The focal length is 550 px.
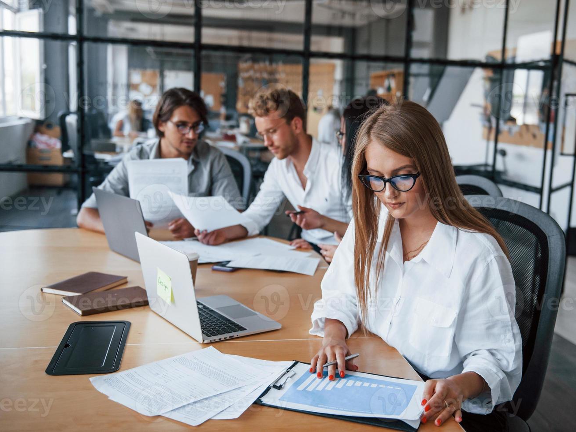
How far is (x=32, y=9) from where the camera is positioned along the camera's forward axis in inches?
126

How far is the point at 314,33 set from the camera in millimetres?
3503

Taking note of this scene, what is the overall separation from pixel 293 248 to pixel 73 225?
192 cm

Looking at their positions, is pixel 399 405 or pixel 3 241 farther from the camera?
pixel 3 241

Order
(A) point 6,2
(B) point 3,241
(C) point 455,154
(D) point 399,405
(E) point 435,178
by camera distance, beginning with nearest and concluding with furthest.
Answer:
(D) point 399,405
(E) point 435,178
(B) point 3,241
(A) point 6,2
(C) point 455,154

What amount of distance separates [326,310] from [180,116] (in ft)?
5.12

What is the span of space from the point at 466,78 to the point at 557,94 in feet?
2.20

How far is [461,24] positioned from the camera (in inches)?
145

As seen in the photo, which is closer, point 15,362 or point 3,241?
point 15,362

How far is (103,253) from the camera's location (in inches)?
82.2

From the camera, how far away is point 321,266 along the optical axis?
198 centimetres

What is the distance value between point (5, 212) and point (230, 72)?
1626 mm

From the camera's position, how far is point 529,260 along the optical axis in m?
1.37

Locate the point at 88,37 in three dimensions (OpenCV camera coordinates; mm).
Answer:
(-1170, -1048, 3289)

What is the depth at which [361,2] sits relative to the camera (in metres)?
3.56

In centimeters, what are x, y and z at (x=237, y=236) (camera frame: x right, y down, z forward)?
(-21, 8, 230)

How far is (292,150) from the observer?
268cm

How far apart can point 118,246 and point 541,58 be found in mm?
3138

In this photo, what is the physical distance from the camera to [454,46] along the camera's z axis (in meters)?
3.69

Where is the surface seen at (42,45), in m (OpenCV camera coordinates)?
(-1.43, -0.99, 3.26)

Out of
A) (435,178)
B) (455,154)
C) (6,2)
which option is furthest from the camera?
(455,154)

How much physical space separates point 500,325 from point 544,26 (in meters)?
3.27
